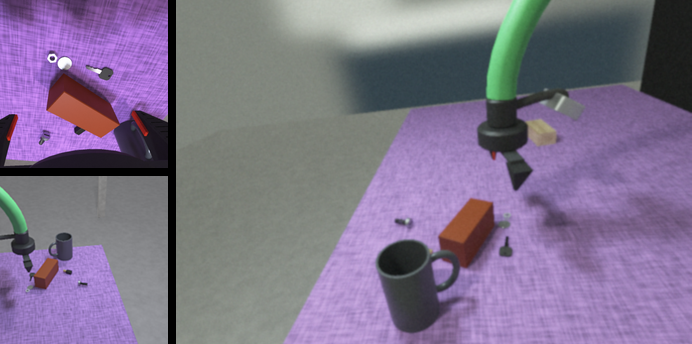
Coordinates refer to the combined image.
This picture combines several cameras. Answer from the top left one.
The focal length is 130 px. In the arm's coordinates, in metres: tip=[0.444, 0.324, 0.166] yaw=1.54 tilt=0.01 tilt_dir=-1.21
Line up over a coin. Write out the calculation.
Coin: at (65, 63)
Spot straight below the gripper: (69, 63)
Gap right in the picture ≈ -0.007 m
Gap up in the picture ≈ 0.001 m
Picture right, in the arm's axes = (cos(yaw), sin(yaw)) = (cos(1.54), sin(1.54)) = (0.031, 1.000)
Picture up, in the arm's axes = (-sin(yaw), cos(yaw)) = (-1.000, 0.031)
Move = gap right × picture right + gap up × picture up = -0.007 × (0.031, 1.000) + 0.001 × (-1.000, 0.031) = (-0.001, -0.007) m
Target = tip + move = (0.444, 0.324) + (-0.001, -0.007) = (0.443, 0.317) m
Length of the move = √((-0.001)² + (-0.007)²) = 0.007 m
Lined up already (within 0.02 m)? 0.007 < 0.02, so yes
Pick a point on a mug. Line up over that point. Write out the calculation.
Mug: at (132, 140)
Spot straight below the gripper: (69, 63)
Gap right in the picture ≈ 0.115 m
Gap up in the picture ≈ -0.140 m
Picture right, in the arm's axes = (cos(yaw), sin(yaw)) = (cos(1.54), sin(1.54)) = (0.031, 1.000)
Picture up, in the arm's axes = (-sin(yaw), cos(yaw)) = (-1.000, 0.031)
Move = gap right × picture right + gap up × picture up = 0.115 × (0.031, 1.000) + (-0.140) × (-1.000, 0.031) = (0.144, 0.111) m
Target = tip + move = (0.444, 0.324) + (0.144, 0.111) = (0.588, 0.435) m
Length of the move = √(0.144² + 0.111²) = 0.182 m
Lined up already (within 0.02 m)? 0.182 ≥ 0.02, so no
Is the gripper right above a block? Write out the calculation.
Block: at (81, 107)
Spot straight below the gripper: (69, 63)
Gap right in the picture ≈ 0.014 m
Gap up in the picture ≈ -0.046 m
Picture right, in the arm's axes = (cos(yaw), sin(yaw)) = (cos(1.54), sin(1.54)) = (0.031, 1.000)
Picture up, in the arm's axes = (-sin(yaw), cos(yaw)) = (-1.000, 0.031)
Move = gap right × picture right + gap up × picture up = 0.014 × (0.031, 1.000) + (-0.046) × (-1.000, 0.031) = (0.046, 0.013) m
Target = tip + move = (0.444, 0.324) + (0.046, 0.013) = (0.490, 0.337) m
Length of the move = √(0.046² + 0.013²) = 0.048 m
Lined up (within 0.02 m)? 0.048 ≥ 0.02, so no
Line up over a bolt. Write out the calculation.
Bolt: at (44, 137)
Spot straight below the gripper: (69, 63)
Gap right in the picture ≈ -0.053 m
Gap up in the picture ≈ -0.162 m
Picture right, in the arm's axes = (cos(yaw), sin(yaw)) = (cos(1.54), sin(1.54)) = (0.031, 1.000)
Picture up, in the arm's axes = (-sin(yaw), cos(yaw)) = (-1.000, 0.031)
Move = gap right × picture right + gap up × picture up = -0.053 × (0.031, 1.000) + (-0.162) × (-1.000, 0.031) = (0.160, -0.058) m
Target = tip + move = (0.444, 0.324) + (0.160, -0.058) = (0.604, 0.266) m
Length of the move = √(0.160² + (-0.058)²) = 0.170 m
Lined up already (within 0.02 m)? 0.170 ≥ 0.02, so no
